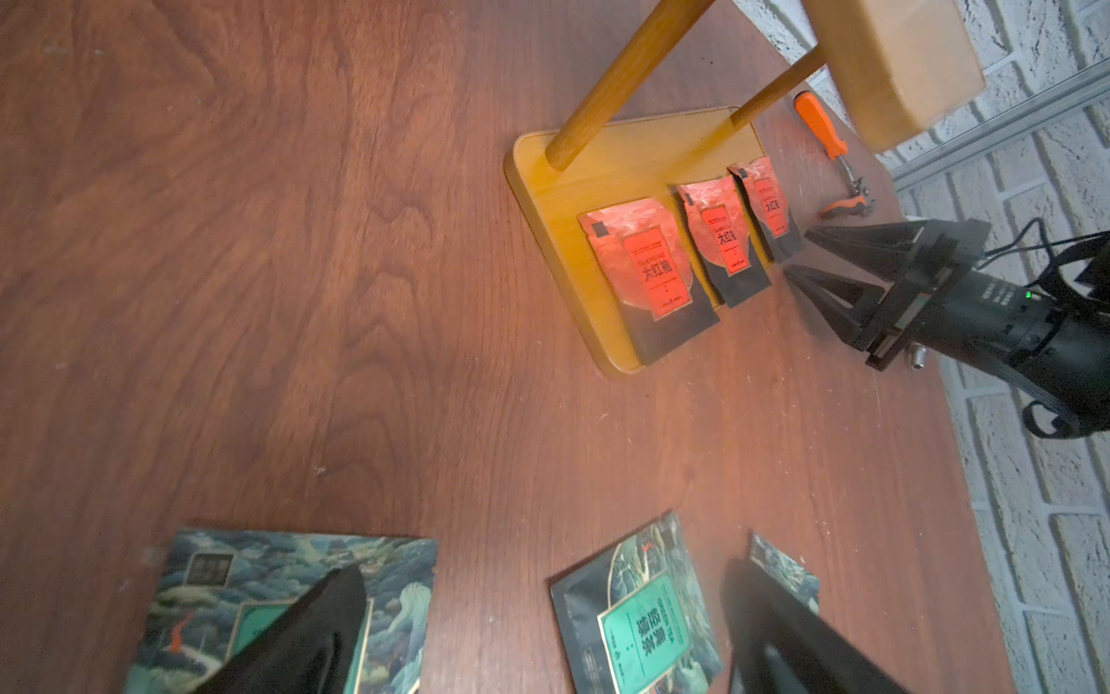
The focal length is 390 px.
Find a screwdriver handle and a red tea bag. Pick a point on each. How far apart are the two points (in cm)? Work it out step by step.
Screwdriver handle: pixel (807, 107), depth: about 45.9 cm
Red tea bag: pixel (714, 218), depth: about 29.4 cm
Difference in the image plane: about 25.5 cm
Depth difference = 45.9 - 29.4 = 16.5 cm
Distance = sqrt(difference in the image plane^2 + depth difference^2) = sqrt(25.5^2 + 16.5^2) = 30.4 cm
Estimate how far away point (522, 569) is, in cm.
17.0
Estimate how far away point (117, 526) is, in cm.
11.1
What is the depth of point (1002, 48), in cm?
50.0
